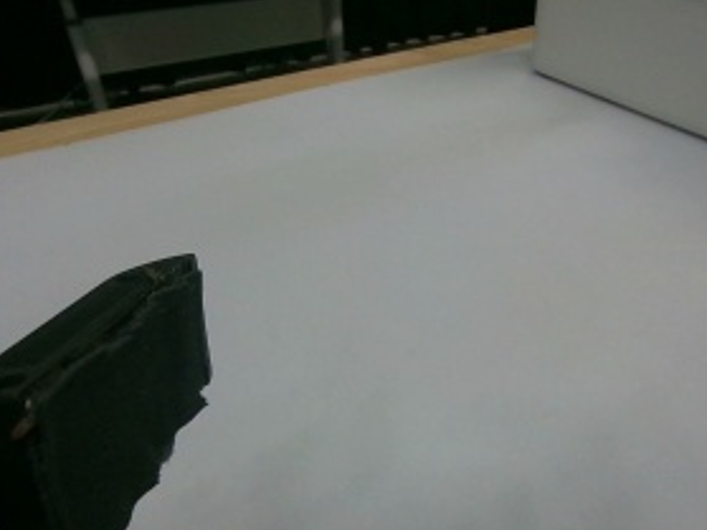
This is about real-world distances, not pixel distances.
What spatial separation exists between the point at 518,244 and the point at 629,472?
0.134 m

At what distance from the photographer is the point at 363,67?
22.13 inches

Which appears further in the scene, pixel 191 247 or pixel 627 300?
pixel 191 247

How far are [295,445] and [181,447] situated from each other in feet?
0.128

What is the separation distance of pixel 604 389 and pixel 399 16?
2440mm

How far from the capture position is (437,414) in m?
0.205

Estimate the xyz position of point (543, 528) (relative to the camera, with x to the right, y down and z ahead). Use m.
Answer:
(0.060, 0.084, 0.169)

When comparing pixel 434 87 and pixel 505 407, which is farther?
pixel 434 87

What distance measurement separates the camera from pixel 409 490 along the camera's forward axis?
182 millimetres

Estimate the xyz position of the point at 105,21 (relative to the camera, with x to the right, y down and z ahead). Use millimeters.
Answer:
(-657, -652, 1557)

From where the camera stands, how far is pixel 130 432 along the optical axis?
0.239 ft

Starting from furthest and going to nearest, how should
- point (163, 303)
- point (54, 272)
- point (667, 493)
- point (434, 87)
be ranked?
point (434, 87) > point (54, 272) > point (667, 493) > point (163, 303)

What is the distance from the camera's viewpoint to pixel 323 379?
0.726 feet

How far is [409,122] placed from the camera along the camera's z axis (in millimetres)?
409

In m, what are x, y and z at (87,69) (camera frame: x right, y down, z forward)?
(-0.709, -0.527, 1.576)

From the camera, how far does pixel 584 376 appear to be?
21.5 centimetres

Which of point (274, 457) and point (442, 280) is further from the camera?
point (442, 280)

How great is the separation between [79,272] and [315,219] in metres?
0.117

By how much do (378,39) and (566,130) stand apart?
7.140 feet

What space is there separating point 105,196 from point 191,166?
0.177 ft

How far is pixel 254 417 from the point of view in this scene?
209 mm

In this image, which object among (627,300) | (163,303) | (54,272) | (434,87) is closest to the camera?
(163,303)

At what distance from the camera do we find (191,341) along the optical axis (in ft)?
0.285
